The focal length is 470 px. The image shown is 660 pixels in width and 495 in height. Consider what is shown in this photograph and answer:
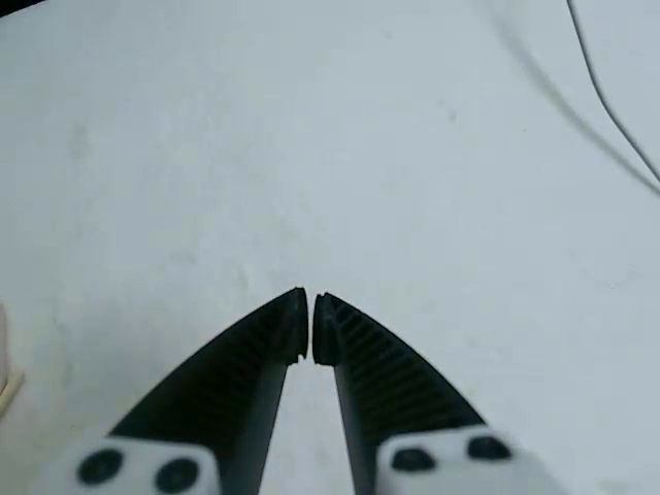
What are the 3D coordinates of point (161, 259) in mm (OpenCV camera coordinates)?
(-97, 10, 281)

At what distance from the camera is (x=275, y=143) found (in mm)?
300

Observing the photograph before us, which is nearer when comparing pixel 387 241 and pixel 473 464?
pixel 473 464

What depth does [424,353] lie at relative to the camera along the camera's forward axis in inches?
10.29

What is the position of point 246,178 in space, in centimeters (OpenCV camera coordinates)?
(-4.8, -4.0, 29.4)

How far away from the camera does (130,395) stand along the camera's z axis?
259 millimetres

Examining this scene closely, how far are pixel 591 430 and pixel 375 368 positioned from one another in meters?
0.206

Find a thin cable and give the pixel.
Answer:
[604,102]

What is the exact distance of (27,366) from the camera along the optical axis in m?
0.265

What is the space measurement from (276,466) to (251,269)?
10.8cm

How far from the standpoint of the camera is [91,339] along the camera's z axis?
0.881 ft

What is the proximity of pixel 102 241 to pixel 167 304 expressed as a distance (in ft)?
0.190

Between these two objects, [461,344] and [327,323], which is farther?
[461,344]

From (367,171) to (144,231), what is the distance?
14.2 cm

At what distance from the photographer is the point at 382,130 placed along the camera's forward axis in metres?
0.300

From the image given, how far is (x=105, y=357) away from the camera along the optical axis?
0.871 feet

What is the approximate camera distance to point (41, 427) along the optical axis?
0.256 meters
